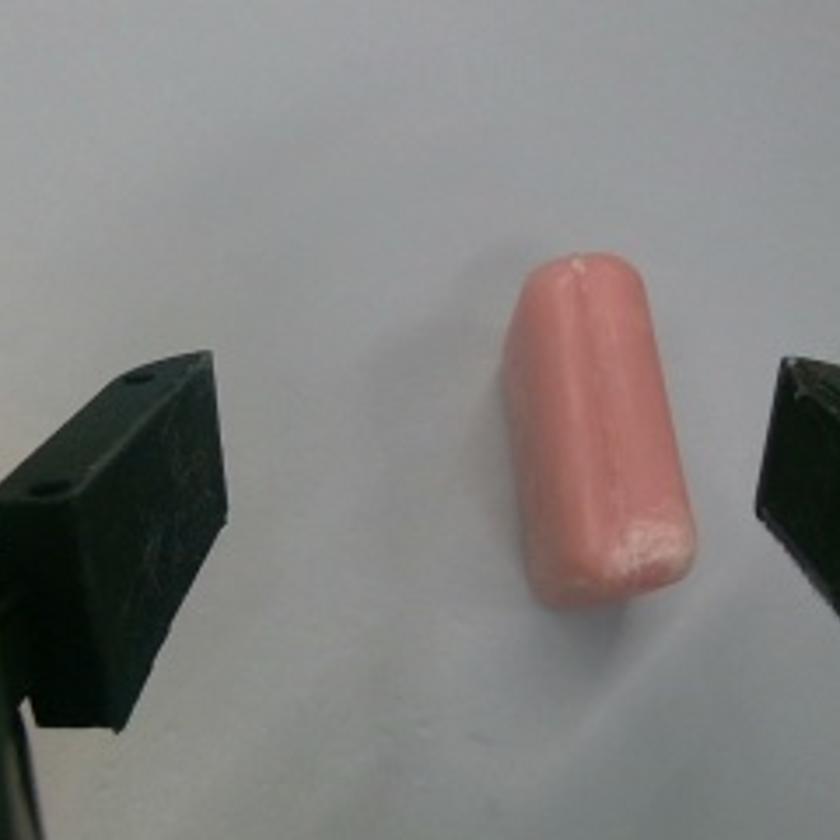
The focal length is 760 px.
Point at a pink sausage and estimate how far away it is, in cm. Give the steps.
Pixel: (600, 488)
Opposite edges: (557, 259), (619, 596)
Size in the image = sqrt((619 - 557)^2 + (596 - 259)^2) = 343 px
Physical size: about 7.6 cm
Distance = focal length * physical size / size in the image = 760 * 7.6 / 343 = 16.8 cm
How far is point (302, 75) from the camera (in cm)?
25.5
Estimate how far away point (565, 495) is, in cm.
16.0
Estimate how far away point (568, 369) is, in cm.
16.7
